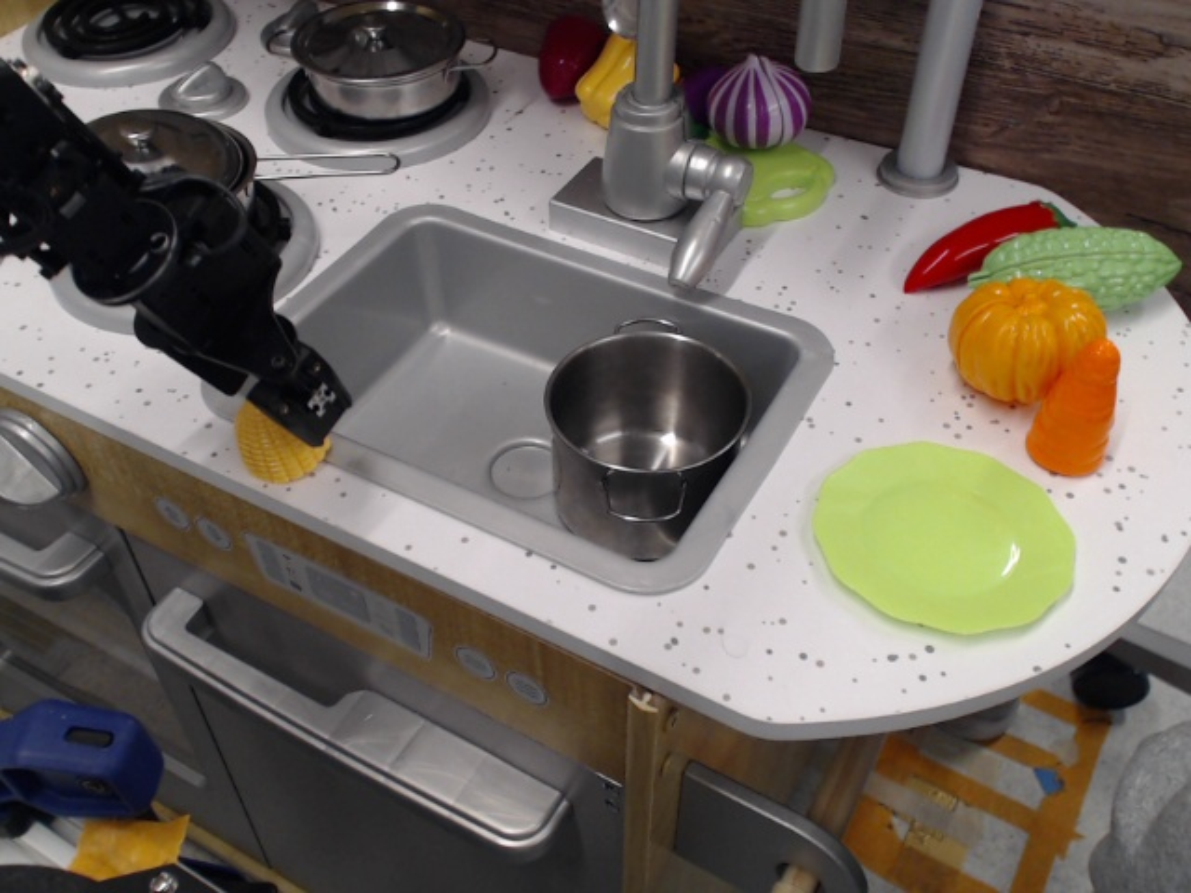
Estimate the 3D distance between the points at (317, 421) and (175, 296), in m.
0.081
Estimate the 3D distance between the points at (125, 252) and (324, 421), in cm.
11.0
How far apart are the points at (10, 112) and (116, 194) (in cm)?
5.7
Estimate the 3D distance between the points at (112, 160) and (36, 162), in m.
0.029
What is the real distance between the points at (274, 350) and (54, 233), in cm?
8.2
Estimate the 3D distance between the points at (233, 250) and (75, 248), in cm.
5.9
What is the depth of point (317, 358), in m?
0.422
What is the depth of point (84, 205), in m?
0.350
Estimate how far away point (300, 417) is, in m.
0.428
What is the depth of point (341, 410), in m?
0.461
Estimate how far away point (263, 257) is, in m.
0.415
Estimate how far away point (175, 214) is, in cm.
38.3
